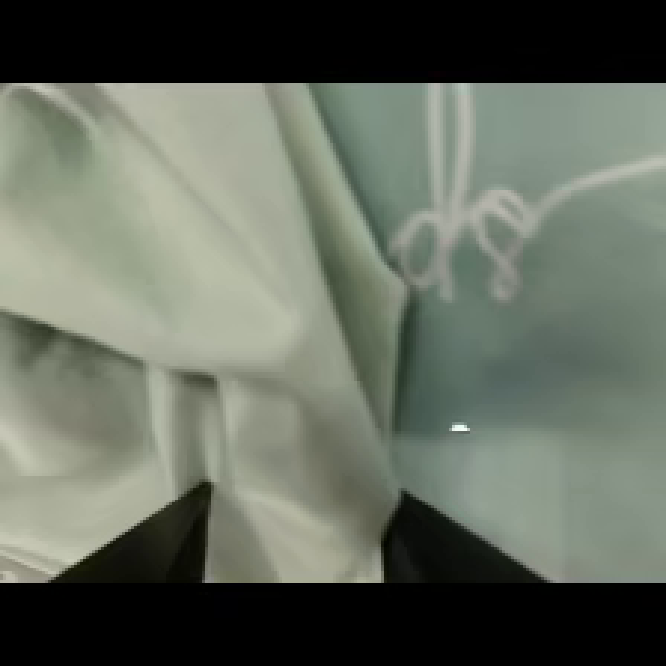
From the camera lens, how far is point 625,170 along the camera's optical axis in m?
0.121

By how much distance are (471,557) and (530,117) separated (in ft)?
0.287

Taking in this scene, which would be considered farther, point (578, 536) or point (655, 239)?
point (578, 536)

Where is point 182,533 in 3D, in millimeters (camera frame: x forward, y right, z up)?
(159, -25, -38)

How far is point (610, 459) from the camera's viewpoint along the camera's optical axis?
0.157 m

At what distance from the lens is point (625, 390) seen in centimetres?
14.5

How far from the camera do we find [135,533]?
6.07 inches

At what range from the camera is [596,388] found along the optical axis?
14.9 centimetres

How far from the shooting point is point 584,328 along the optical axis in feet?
0.467

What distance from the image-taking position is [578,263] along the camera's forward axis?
0.444ft

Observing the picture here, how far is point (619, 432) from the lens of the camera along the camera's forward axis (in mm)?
152

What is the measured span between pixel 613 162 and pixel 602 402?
5.4 cm

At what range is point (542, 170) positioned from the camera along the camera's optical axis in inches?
5.08

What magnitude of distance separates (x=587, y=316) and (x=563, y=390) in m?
0.020

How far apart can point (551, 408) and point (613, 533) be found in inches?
1.45

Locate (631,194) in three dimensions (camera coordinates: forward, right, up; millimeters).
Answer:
(123, 61, 31)

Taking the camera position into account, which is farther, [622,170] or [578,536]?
[578,536]

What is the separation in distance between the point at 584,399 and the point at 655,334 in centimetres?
2.3

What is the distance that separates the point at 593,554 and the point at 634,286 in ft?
0.248

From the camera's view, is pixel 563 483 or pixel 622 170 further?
pixel 563 483

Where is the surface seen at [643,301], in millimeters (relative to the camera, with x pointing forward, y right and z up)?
(132, 68, 13)
